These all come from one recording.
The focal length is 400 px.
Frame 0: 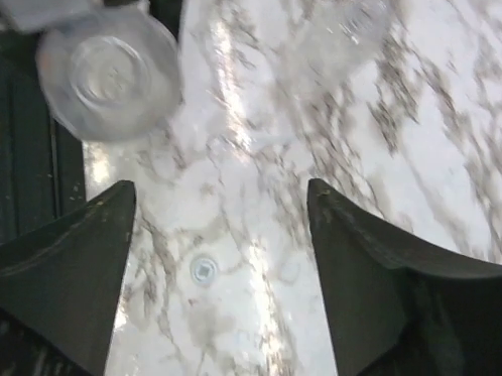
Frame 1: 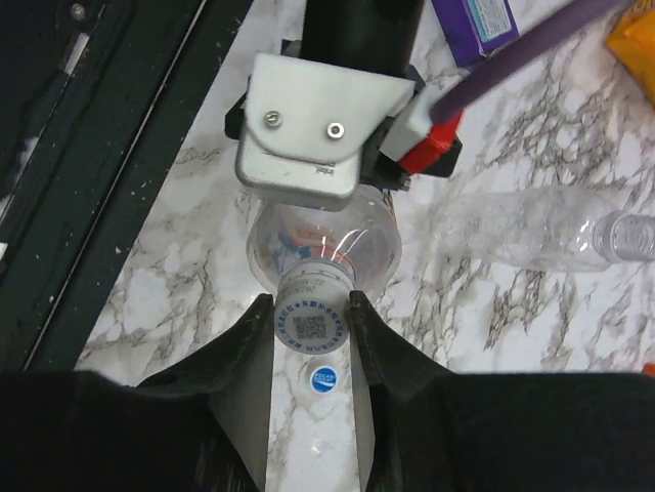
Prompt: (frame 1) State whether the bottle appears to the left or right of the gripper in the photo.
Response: Right

